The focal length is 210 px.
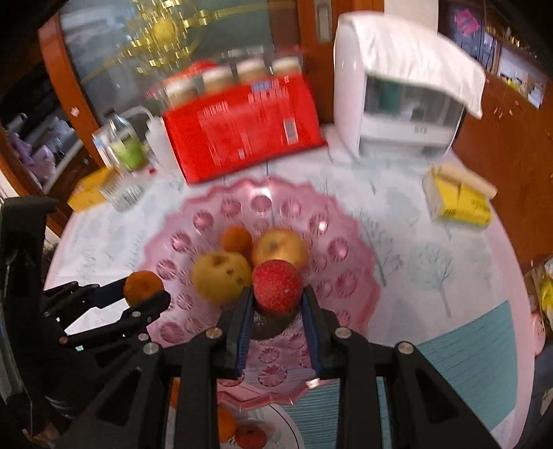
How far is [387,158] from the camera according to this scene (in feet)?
1.200

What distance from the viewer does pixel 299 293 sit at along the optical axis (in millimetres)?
111

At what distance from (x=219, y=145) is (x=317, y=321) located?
1.116ft

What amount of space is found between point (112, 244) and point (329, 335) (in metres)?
0.443

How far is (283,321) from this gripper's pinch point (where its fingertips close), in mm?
87

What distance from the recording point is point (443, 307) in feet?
0.712

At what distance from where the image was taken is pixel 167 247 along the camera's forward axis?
25.2 centimetres

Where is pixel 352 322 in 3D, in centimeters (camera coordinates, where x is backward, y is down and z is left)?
(-18.0, 8.0, -7.1)

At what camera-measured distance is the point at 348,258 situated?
22.5 cm

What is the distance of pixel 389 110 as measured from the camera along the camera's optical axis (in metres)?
0.268

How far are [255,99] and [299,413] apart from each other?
46.1cm

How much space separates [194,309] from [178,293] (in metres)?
0.030

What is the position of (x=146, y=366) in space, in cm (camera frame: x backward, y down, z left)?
(-5.3, 4.5, 4.6)

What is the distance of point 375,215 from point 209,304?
0.279m

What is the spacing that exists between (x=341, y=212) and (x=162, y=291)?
20.7cm

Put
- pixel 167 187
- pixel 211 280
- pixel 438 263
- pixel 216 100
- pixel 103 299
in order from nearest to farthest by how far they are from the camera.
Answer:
pixel 103 299 → pixel 211 280 → pixel 438 263 → pixel 216 100 → pixel 167 187

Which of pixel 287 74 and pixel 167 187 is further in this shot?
pixel 167 187

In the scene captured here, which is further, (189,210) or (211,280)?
(189,210)

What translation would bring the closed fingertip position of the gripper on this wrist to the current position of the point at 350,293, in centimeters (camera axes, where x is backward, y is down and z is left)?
(-7.4, 2.1, -7.4)

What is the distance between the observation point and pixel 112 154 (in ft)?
1.354

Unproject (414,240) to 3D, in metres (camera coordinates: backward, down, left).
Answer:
(-0.280, 0.005, -0.214)

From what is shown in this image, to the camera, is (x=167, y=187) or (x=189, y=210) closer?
(x=189, y=210)

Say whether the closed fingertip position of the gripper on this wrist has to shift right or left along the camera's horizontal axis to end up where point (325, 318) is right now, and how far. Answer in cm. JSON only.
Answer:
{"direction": "right", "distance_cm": 2.1}

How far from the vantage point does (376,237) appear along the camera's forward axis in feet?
0.954

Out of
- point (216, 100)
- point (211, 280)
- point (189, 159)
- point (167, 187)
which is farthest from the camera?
point (167, 187)

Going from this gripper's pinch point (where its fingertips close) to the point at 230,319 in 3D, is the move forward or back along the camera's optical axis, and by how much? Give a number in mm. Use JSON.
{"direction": "back", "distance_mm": 39}

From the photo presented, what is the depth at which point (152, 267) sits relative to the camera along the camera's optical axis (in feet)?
0.759
